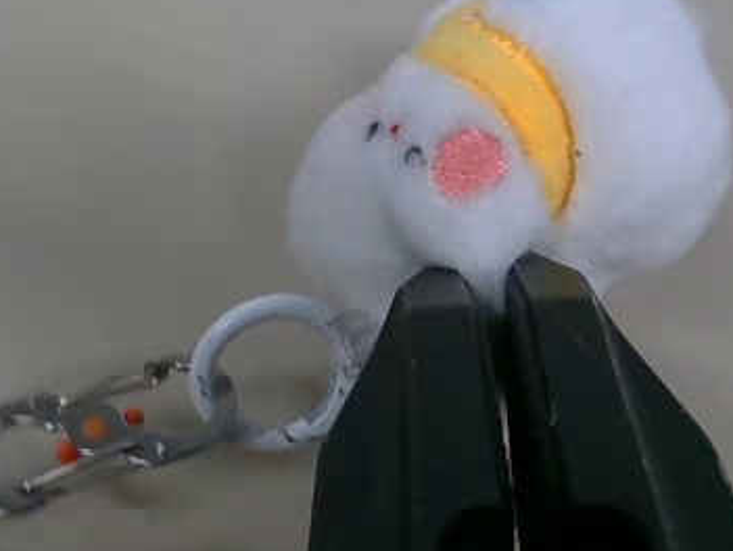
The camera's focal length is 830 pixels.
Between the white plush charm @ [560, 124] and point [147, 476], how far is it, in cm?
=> 8.4
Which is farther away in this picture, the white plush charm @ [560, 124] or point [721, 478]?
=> white plush charm @ [560, 124]
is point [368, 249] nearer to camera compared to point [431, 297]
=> No
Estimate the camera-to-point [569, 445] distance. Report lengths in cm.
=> 6.5
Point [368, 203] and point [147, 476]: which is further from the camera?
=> point [147, 476]
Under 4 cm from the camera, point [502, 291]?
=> No
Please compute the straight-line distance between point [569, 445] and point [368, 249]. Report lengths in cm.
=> 4.4
